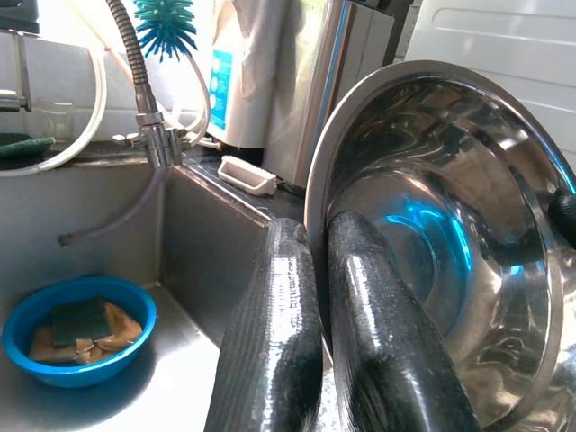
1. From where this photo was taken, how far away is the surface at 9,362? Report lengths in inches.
16.1 inches.
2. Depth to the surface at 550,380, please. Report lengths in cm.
14.1 centimeters.
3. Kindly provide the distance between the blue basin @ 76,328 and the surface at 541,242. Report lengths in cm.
48.9 centimeters.
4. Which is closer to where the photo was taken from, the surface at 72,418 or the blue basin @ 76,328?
The surface at 72,418.
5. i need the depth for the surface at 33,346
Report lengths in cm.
41.0 centimeters.
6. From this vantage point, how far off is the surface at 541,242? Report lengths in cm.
16.0 centimeters.
